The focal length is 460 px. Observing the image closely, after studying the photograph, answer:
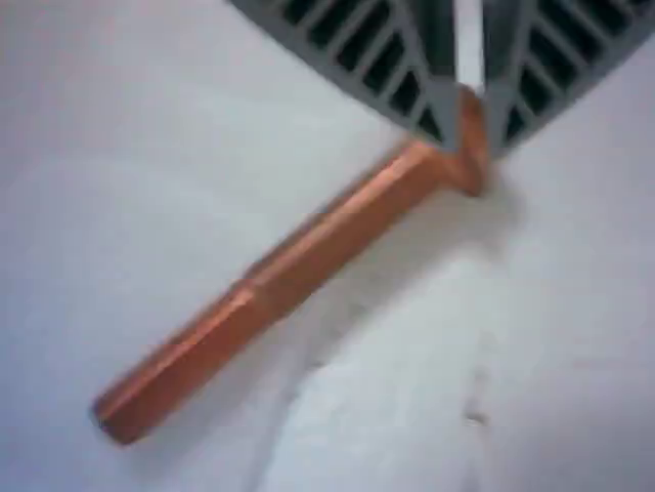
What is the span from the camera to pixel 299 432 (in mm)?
200

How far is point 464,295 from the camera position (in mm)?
180

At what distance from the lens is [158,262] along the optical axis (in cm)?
17.5

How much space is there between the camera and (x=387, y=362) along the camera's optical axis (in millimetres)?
190

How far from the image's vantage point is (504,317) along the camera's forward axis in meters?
0.182

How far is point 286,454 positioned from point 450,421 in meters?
0.073

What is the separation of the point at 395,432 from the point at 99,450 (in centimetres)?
13.0

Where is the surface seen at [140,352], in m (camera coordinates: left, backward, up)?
(0.076, -0.188, -0.043)

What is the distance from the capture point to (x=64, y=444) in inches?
7.98

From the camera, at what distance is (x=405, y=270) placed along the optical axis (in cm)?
17.7

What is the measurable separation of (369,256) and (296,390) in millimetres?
66

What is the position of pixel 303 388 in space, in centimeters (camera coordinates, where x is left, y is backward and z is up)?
(1.0, -19.4, -6.0)

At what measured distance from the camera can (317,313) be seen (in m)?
0.183
